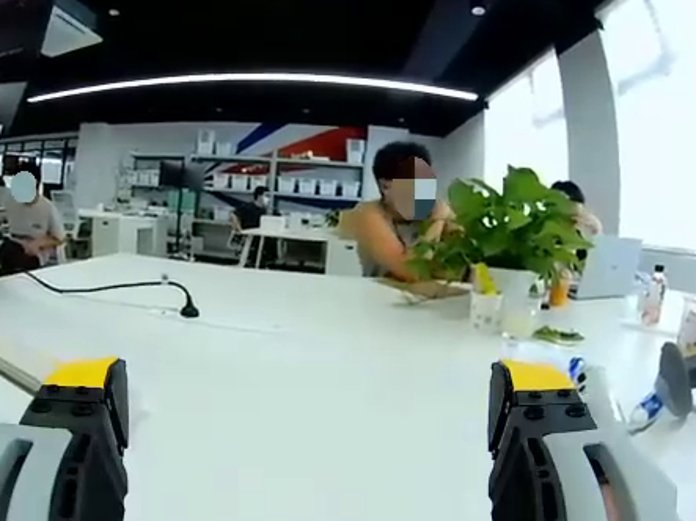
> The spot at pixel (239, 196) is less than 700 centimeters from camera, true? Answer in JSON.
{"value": true}
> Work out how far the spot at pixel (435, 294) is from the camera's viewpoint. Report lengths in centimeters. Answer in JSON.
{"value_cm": 96.9}
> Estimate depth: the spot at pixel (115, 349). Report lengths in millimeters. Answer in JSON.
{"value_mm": 380}
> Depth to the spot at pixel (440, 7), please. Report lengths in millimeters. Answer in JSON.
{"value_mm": 2056}
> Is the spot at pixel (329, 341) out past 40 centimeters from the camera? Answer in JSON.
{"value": true}
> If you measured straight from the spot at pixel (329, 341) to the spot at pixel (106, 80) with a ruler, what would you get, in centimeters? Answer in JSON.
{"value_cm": 466.8}
